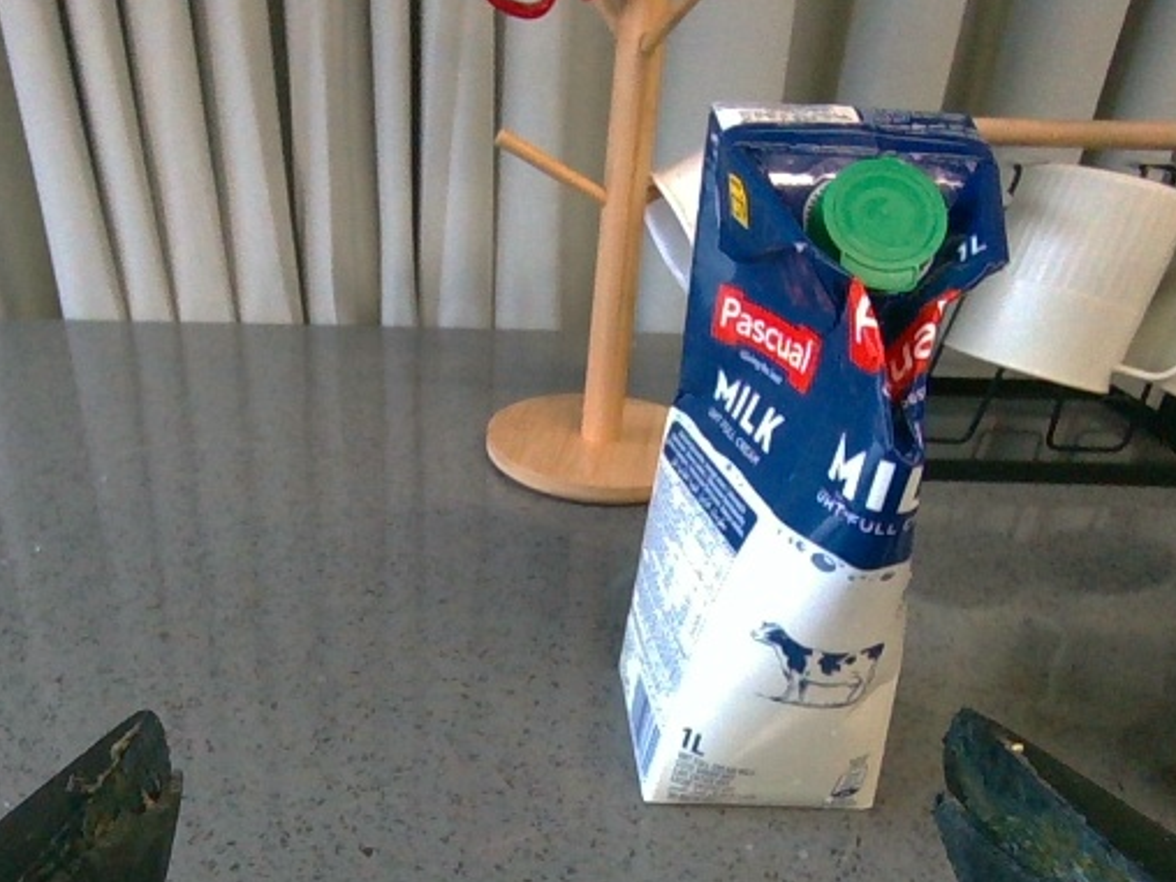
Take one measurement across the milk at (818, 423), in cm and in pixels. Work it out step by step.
Real span ≈ 20.1 cm
Edges: (756, 803), (870, 111)
Span in pixels = sqrt((870 - 756)^2 + (803 - 111)^2) = 701 px
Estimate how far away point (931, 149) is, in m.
0.228
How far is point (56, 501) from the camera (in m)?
0.465
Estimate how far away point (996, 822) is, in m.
0.088
